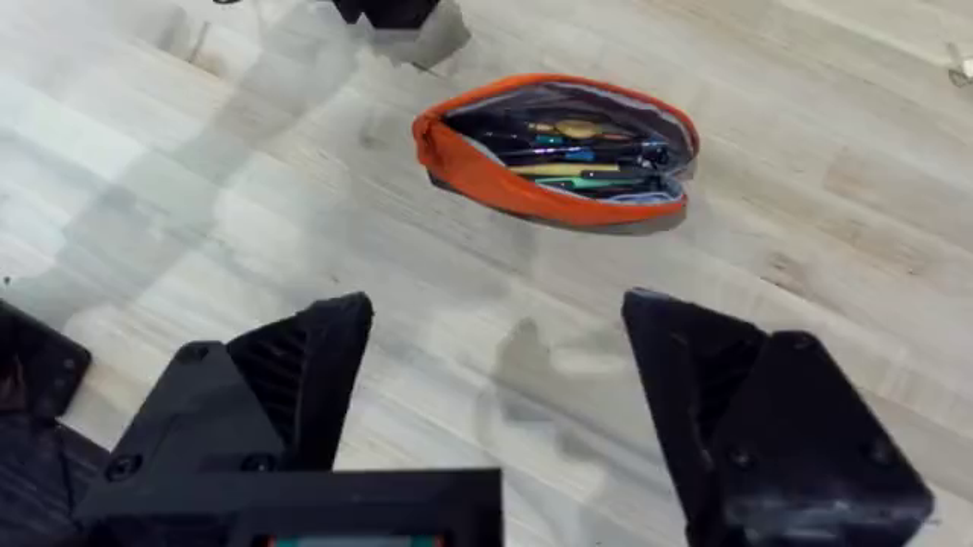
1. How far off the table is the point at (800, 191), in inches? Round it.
0
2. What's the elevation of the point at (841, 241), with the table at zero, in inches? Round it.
0
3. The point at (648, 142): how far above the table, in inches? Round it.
2
